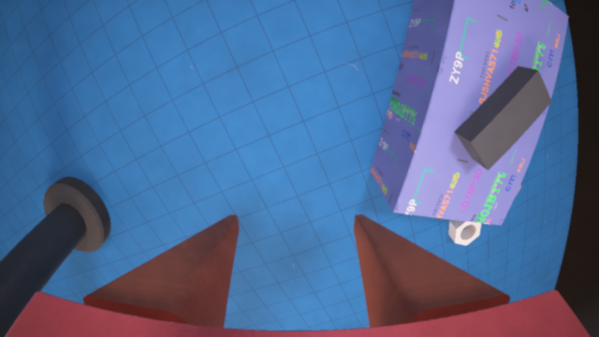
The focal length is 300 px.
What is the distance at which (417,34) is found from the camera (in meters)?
0.195

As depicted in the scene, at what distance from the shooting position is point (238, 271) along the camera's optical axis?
0.309 meters

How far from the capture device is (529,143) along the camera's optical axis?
0.183 m

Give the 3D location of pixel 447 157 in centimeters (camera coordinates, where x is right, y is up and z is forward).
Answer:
(10.1, 0.7, 18.5)

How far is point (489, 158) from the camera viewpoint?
0.534 feet

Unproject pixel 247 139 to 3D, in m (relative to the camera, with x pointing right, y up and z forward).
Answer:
(-0.044, 0.024, 0.250)

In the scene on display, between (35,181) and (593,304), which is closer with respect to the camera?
(35,181)

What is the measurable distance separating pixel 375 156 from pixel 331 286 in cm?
16.3

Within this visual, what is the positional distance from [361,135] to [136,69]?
0.672 ft

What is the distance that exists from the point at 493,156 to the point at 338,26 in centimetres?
15.0

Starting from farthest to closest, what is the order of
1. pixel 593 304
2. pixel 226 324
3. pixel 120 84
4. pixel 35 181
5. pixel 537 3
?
pixel 593 304 → pixel 226 324 → pixel 35 181 → pixel 120 84 → pixel 537 3

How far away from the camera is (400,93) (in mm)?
220

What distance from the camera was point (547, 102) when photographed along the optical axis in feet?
0.486

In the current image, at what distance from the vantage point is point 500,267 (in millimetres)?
331

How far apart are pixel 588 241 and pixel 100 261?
1125 millimetres

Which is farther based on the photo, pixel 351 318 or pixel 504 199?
pixel 351 318

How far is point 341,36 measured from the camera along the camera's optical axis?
218 mm
